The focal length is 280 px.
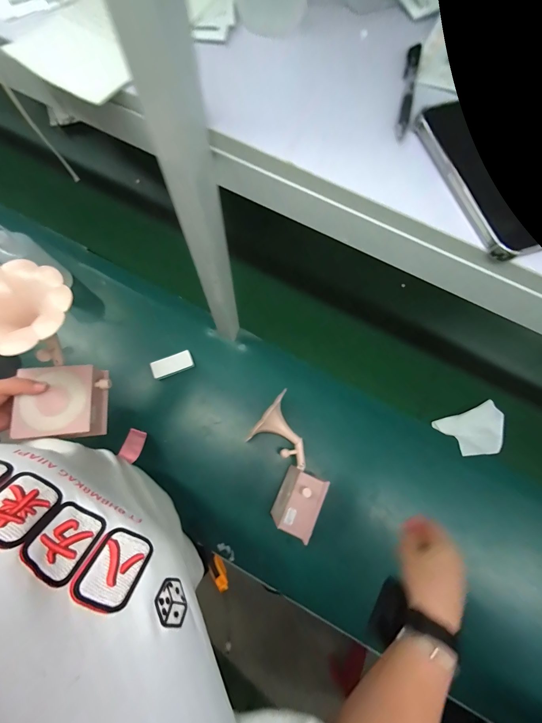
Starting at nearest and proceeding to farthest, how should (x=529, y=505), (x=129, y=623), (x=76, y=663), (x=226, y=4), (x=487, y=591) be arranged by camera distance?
(x=76, y=663)
(x=129, y=623)
(x=226, y=4)
(x=487, y=591)
(x=529, y=505)

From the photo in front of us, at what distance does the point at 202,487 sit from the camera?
0.650 meters

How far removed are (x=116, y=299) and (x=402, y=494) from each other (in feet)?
2.649

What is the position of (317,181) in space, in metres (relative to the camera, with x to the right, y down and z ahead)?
(0.042, -0.162, 0.251)

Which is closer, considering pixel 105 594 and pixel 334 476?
pixel 105 594

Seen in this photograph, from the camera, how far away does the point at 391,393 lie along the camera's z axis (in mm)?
703

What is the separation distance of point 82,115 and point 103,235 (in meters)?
0.771

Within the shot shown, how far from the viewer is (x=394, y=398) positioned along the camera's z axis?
2.290 ft

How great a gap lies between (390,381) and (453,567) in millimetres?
416

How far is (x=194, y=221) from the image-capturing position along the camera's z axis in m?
0.350

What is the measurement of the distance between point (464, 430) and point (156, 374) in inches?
28.20

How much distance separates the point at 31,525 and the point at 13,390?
29.1 cm

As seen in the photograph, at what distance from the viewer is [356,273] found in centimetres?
66.6

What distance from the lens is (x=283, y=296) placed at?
2.237ft

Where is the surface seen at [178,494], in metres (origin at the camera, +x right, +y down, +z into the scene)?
(-0.214, 0.308, 0.646)

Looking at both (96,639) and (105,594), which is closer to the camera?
(96,639)

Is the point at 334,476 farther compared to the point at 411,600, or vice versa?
the point at 334,476

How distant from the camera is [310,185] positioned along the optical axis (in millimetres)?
255

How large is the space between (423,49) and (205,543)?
0.872 meters

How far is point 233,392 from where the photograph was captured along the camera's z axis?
2.329 ft

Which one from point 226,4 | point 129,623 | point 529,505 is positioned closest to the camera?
point 129,623

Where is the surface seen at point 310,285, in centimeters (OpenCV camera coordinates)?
(9.7, -18.4, 67.9)

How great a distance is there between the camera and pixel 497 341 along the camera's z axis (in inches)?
34.00
